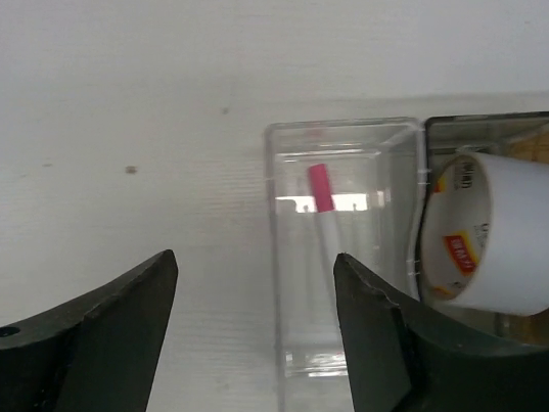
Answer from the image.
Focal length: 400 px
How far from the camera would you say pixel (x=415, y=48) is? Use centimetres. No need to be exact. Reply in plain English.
About 27cm from the camera.
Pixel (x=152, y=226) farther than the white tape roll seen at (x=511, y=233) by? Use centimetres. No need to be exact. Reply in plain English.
Roughly 8cm farther from the camera.
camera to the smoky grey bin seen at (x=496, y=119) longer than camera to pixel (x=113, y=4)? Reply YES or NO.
NO
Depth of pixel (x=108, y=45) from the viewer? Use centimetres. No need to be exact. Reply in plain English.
The camera is 27cm from pixel (x=108, y=45).
